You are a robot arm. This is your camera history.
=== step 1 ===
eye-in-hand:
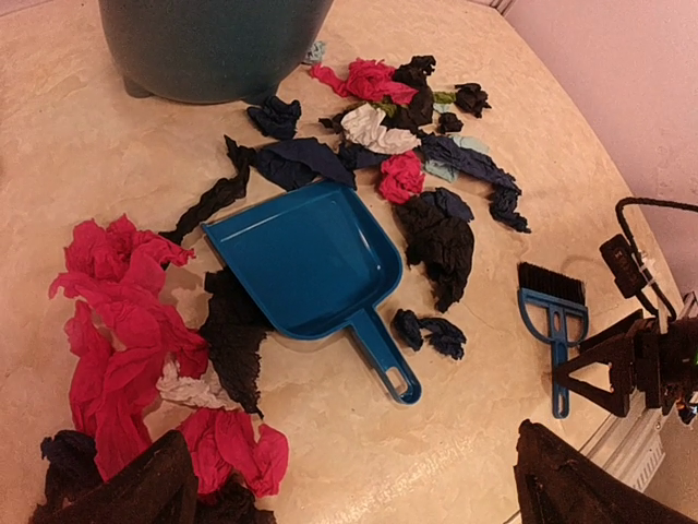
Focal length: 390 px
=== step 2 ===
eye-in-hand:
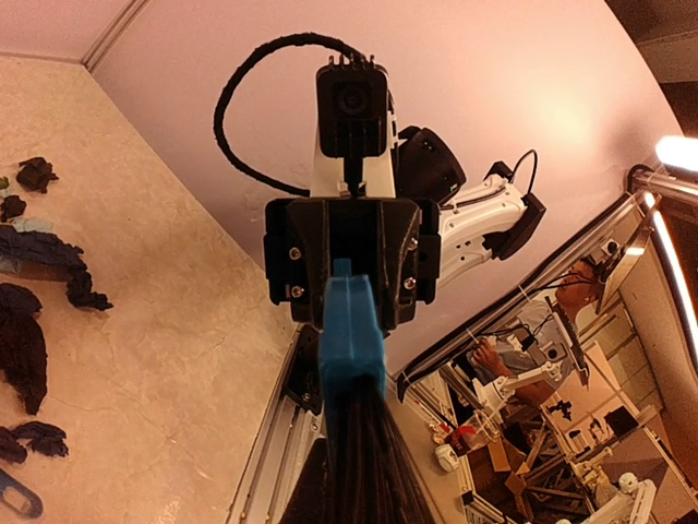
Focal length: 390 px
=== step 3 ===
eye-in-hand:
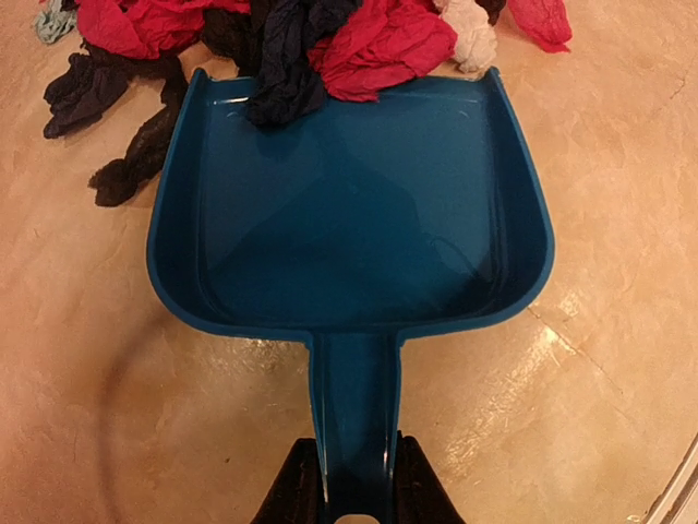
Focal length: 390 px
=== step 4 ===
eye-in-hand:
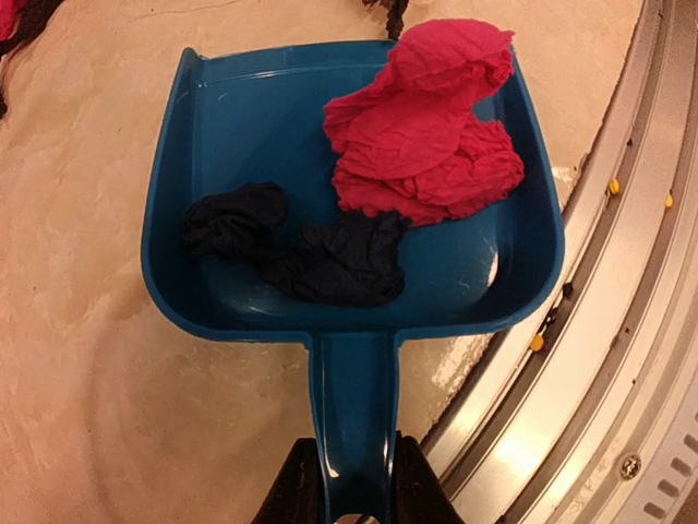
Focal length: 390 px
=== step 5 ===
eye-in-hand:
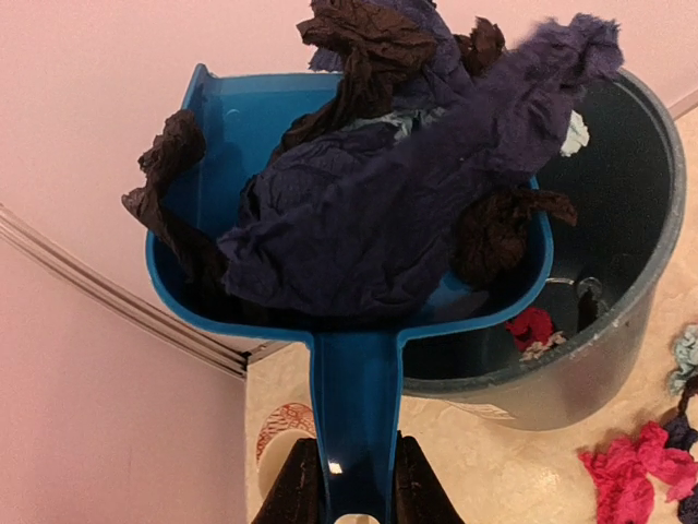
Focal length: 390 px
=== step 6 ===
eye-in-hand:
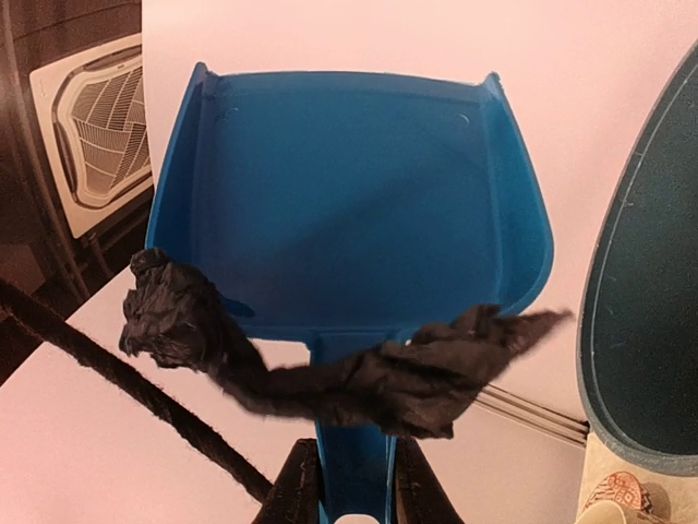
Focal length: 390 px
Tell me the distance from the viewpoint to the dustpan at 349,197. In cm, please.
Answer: 12.3
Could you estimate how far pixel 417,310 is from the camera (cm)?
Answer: 11.4
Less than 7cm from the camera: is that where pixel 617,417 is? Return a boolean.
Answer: False
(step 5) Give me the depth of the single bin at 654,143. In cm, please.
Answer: 15.0
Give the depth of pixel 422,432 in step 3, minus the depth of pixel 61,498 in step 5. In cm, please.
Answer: -19.1
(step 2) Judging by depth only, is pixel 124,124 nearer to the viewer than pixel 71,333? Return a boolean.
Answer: False
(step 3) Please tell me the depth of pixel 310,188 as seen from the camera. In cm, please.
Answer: 13.1
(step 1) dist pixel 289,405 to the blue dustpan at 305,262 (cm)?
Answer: 10.5
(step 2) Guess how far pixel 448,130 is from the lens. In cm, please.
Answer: 68.4
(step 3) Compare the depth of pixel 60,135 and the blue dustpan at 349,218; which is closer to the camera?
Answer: blue dustpan at 349,218
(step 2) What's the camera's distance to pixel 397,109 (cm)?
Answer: 67.6
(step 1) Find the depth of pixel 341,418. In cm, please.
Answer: 25.3
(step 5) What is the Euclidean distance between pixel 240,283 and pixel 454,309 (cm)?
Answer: 6.4
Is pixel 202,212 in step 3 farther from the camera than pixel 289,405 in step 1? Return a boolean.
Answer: False
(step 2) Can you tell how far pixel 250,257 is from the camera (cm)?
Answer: 71.0
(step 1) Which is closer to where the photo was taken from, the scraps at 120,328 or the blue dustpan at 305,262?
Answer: scraps
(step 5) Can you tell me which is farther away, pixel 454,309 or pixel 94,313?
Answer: pixel 94,313
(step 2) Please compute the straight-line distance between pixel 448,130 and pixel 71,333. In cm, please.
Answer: 67.4
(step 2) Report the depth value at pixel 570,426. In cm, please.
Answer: 339.9
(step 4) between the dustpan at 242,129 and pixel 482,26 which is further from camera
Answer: dustpan at 242,129
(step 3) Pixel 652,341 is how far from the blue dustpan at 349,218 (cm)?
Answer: 13.5
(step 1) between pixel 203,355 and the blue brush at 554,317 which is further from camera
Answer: blue brush at 554,317
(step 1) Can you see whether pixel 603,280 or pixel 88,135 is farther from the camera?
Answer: pixel 603,280
